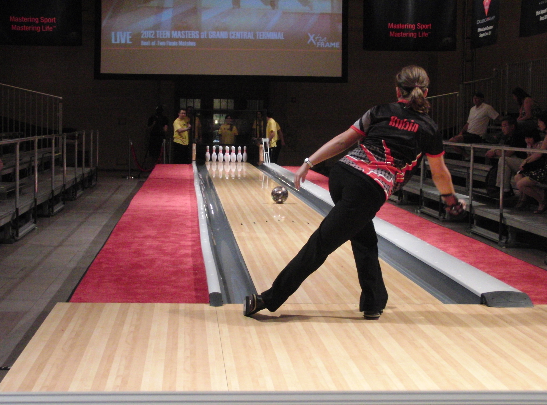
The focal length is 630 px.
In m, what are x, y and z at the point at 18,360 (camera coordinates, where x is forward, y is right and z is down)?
(2.13, -0.86, 0.53)

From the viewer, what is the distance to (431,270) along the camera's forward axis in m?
3.65

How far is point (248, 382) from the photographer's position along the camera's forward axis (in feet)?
6.64

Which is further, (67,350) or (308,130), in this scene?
(308,130)

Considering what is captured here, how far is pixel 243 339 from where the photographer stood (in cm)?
244

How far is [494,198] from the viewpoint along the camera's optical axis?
615 centimetres

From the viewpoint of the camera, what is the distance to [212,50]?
10883mm

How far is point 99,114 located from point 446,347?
12834mm

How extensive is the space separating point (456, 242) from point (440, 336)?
10.0ft

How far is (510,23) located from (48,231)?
29.0 ft

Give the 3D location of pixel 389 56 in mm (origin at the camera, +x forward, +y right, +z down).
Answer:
(14445, 2647, -3327)

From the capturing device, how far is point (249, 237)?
5.07 metres

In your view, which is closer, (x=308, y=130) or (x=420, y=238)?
(x=420, y=238)

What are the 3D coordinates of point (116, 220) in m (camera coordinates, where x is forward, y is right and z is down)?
(7.07, -1.76, 0.20)

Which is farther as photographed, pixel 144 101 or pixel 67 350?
pixel 144 101

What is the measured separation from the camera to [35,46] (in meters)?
13.8

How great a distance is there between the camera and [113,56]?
10805mm

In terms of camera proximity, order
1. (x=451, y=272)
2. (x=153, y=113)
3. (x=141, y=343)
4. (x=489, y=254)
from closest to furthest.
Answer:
(x=141, y=343) → (x=451, y=272) → (x=489, y=254) → (x=153, y=113)

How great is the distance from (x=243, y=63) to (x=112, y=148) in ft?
15.4

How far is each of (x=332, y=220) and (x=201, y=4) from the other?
29.3 ft

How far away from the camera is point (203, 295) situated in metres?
3.53

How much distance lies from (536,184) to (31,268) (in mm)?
4144

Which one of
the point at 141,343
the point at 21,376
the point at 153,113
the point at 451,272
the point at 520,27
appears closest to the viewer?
the point at 21,376
